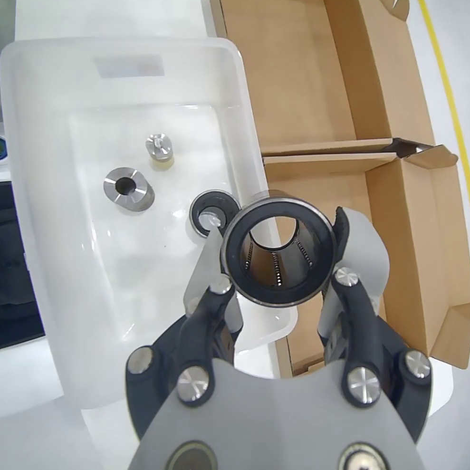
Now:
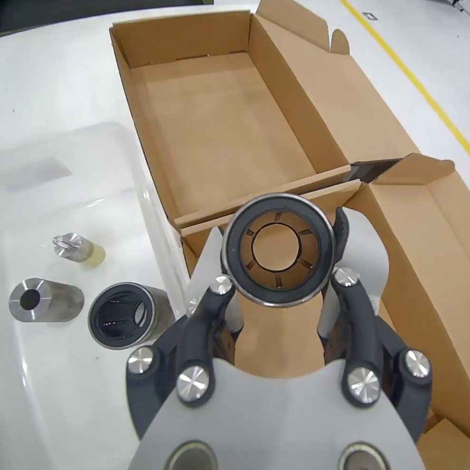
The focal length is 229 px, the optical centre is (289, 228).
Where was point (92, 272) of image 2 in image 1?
[160, 173]
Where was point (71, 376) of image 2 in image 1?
[140, 257]
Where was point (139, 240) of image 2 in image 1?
[205, 154]
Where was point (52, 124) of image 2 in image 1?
[118, 5]
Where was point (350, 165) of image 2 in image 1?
[392, 138]
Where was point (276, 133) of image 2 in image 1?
[331, 86]
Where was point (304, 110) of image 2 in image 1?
[366, 74]
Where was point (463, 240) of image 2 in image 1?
[441, 221]
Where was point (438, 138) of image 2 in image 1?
[440, 123]
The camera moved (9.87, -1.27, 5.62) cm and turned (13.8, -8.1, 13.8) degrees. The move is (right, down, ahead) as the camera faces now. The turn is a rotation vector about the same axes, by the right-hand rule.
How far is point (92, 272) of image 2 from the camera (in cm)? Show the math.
In image 1: (160, 173)
Lens distortion: too large to triangulate
Estimated depth ≈ 24.4 cm
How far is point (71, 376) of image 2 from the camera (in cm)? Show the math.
In image 1: (140, 257)
Lens distortion: too large to triangulate
Estimated depth ≈ 20.9 cm
